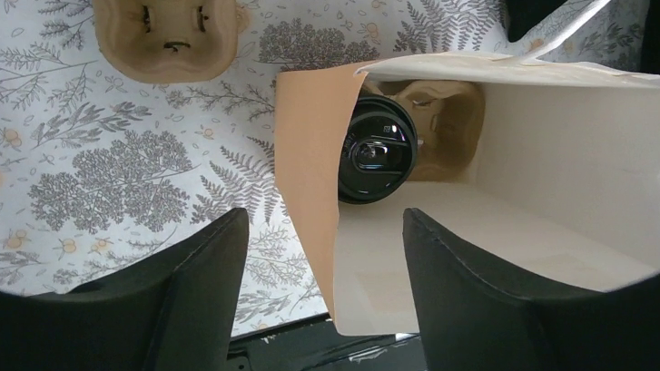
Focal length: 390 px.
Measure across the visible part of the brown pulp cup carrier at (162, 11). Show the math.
Actual size ≈ 10.4 cm
Edge pixels: (94, 11), (236, 11)
Size in pixels = 236 − 94 = 142 px
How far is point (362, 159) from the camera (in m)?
0.30
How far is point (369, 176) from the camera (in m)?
0.30
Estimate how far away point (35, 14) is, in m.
0.34
